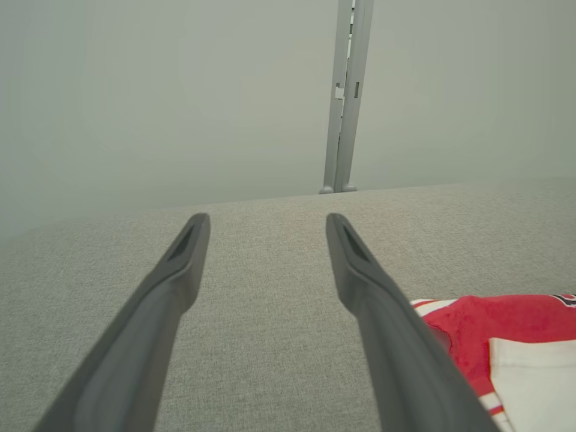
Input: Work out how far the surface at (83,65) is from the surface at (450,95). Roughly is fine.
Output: Roughly 84 centimeters
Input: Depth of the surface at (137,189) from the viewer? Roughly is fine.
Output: Roughly 69 centimeters
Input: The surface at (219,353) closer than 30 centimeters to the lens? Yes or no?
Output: Yes
